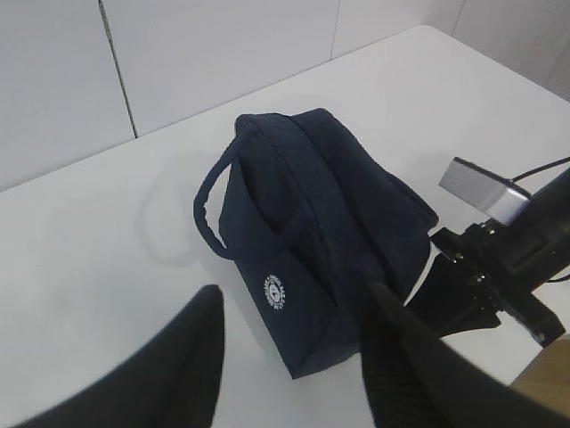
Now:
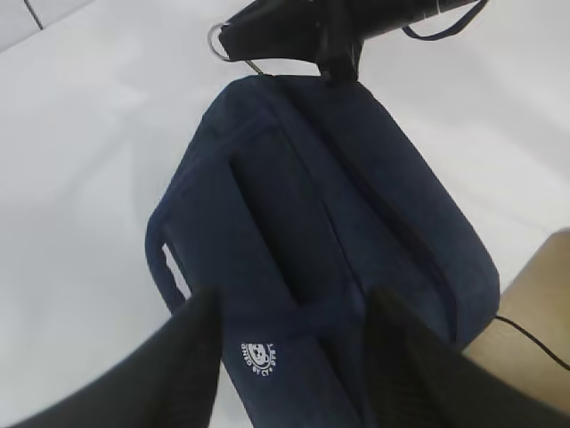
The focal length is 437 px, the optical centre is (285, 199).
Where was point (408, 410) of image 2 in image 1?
on the gripper
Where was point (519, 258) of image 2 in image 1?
[523, 350]
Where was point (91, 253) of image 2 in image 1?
[147, 295]
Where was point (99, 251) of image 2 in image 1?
[153, 295]
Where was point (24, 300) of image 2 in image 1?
[86, 326]
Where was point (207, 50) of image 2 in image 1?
hidden
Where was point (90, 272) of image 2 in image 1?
[143, 310]
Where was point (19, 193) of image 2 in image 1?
[101, 243]
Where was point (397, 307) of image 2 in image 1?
on the gripper
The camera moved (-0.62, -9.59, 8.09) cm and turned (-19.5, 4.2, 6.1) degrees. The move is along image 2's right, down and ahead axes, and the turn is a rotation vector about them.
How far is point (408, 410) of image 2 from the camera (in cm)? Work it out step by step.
Match in image 1: it moves with the camera, so can't triangulate
Depth ≈ 8.2 cm
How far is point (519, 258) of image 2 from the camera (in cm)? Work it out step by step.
Match in image 1: (523, 350)
Lens distortion: small
Without the rotation = (523, 350) rotated by (19.5, -4.2, -6.1) degrees = (479, 171)
Shift in y = 171 - 258 = -87 px
Pixels from centre = 171 - 199 = -28 px
Depth = (focal length · move down - pixels from centre · move ahead) / shift = (437 · (-9.59) - (-28) · 8.09) / (-87) = (-4190.83 - (-226.52)) / (-87) = -3964.31 / (-87) = 45.6 cm
